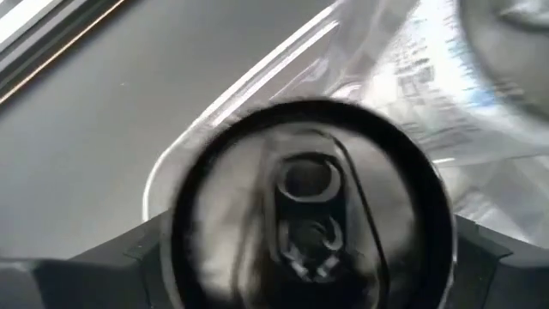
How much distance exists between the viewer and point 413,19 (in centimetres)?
21.0

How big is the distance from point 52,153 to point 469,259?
274 millimetres

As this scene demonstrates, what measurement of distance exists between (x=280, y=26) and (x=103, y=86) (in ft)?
0.495

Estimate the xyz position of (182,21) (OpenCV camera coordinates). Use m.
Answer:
(-0.077, -0.112, 0.226)

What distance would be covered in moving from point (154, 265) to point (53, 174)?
0.212m

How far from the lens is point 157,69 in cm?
22.3

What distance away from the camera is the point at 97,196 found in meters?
0.215

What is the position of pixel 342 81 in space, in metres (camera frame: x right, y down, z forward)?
(0.051, -0.059, 0.213)

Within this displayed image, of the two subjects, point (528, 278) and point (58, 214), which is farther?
point (58, 214)

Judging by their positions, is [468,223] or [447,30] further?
[447,30]

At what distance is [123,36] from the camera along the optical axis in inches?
8.92

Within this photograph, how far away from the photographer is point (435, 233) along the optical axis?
0.249 ft

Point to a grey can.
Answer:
(310, 210)

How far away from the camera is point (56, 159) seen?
0.219 metres

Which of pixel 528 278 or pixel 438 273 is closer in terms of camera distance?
pixel 528 278

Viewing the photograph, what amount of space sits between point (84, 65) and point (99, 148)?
0.233ft

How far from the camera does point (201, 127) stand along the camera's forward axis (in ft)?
0.707

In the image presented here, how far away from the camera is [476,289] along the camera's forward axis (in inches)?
2.49
